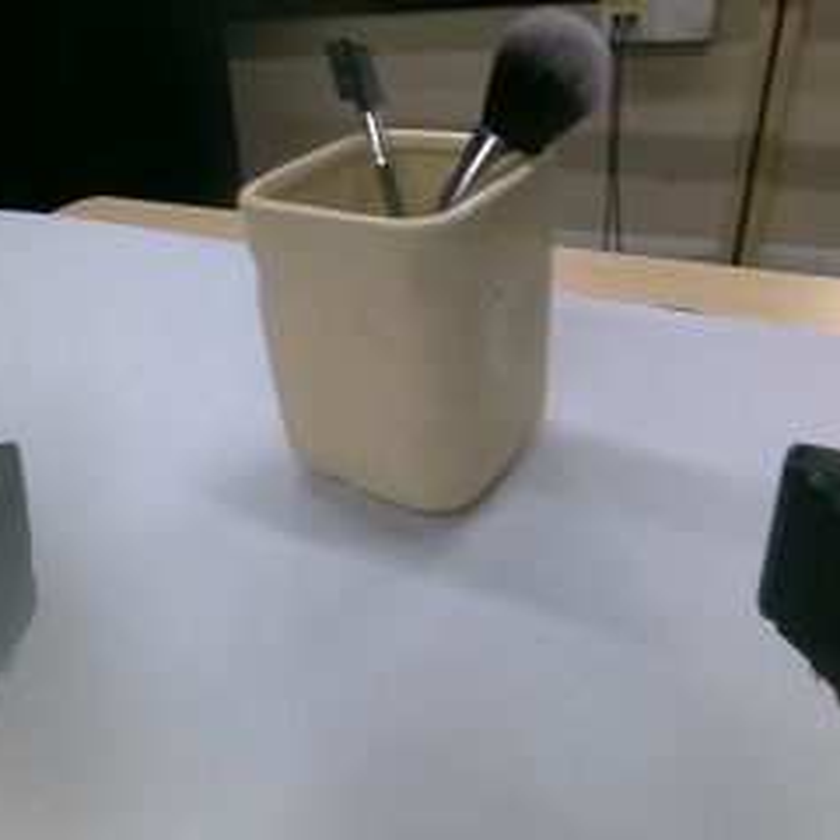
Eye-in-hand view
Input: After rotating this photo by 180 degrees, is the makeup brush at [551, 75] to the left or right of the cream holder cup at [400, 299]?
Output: left
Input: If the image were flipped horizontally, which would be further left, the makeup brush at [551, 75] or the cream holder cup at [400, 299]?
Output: the makeup brush
